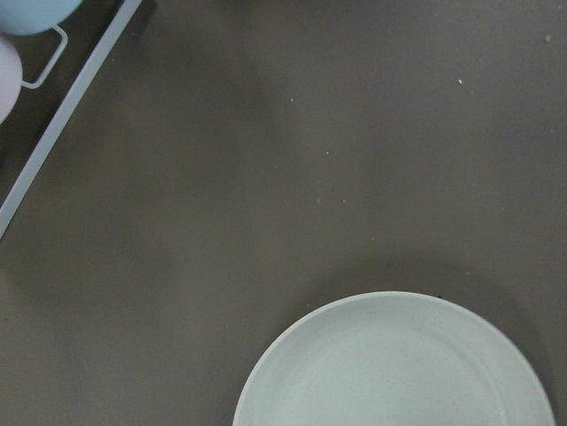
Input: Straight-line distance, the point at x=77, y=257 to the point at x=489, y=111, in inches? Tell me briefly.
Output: About 11.9 inches.
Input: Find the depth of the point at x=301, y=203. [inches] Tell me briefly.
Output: Around 11.2 inches.
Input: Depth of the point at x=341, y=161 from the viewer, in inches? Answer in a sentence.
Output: Its depth is about 11.3 inches.
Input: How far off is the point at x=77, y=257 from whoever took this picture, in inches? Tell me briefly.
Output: Maybe 11.2 inches.
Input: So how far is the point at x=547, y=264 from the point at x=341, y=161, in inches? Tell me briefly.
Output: Straight line: 6.2 inches.
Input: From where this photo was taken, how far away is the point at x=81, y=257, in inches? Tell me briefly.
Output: Depth: 11.2 inches.
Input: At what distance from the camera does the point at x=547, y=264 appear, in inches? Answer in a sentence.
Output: It's 11.1 inches away.
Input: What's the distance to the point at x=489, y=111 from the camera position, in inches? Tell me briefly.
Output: About 11.3 inches from the camera.
